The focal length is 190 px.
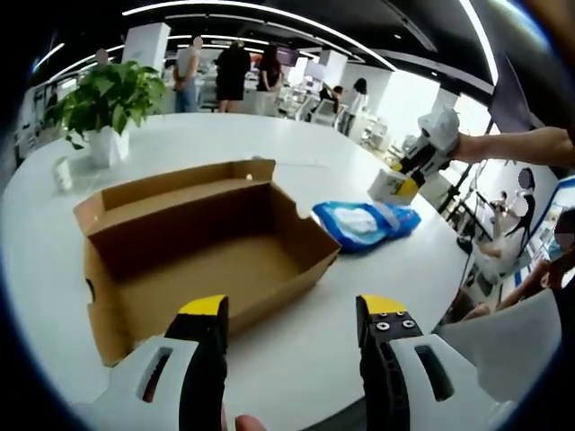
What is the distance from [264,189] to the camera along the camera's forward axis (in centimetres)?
29.9

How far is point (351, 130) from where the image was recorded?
12.152ft

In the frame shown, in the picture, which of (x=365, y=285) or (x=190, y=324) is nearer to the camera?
(x=190, y=324)

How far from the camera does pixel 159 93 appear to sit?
0.364 metres

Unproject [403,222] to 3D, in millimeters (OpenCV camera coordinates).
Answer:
(267, 18, 408)

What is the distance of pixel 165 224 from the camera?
210 mm

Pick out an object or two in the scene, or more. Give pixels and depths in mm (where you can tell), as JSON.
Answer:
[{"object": "small cup", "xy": [61, 175]}, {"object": "blue soft pack", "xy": [364, 222], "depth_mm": 381}, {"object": "brown cardboard shoe box", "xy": [202, 246], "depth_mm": 273}, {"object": "potted plant", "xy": [100, 103]}]

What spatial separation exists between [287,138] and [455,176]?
2788mm

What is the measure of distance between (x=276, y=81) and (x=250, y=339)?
10.062 feet

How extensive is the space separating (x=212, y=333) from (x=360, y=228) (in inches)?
13.34

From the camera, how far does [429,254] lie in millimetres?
417

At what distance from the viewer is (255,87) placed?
7.847ft

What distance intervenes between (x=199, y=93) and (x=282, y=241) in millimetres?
3144

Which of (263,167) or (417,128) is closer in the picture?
(263,167)

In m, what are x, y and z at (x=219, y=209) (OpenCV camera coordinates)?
(-0.109, -0.008, 0.266)

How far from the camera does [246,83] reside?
245.8 cm

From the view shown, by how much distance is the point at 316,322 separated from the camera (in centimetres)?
23.4

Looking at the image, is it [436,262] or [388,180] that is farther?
[436,262]
